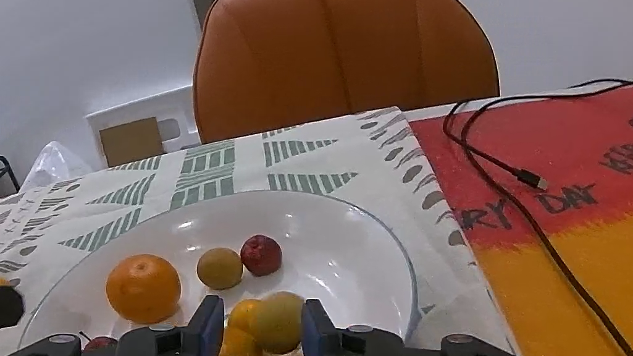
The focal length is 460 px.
Question: Seen from the wrist camera, is moving the small orange fruit at (142, 284) toward the red fruit at (259, 253) a move to the right or to the left?
Answer: right

Question: In the picture, would the white plate at (341, 259) be moved right or left to get to the small orange fruit at (142, 284)?
Answer: left

Question: Right or left: which way would the brown-green round fruit at (221, 270) need to move to be horizontally centred in the frame?
Answer: right

Question: Would the robot find the red fruit at (259, 253) too wide for its fingers, which open to 1.9 in? (yes/no)
Answer: No.

